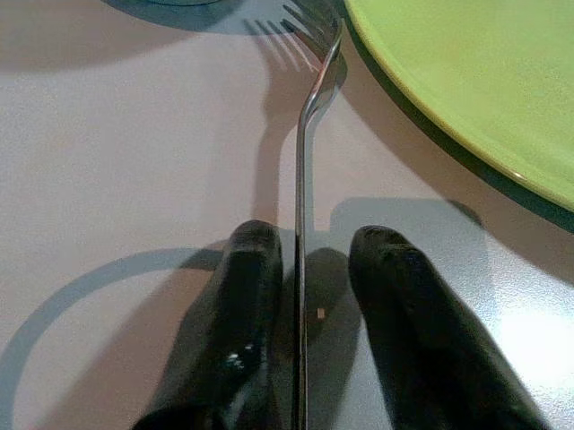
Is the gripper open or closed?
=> The gripper is open.
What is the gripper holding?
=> Nothing yet
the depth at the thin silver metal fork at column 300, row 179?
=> 12.1 cm
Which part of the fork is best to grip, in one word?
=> Handle
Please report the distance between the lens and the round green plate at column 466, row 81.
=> 14.1 cm
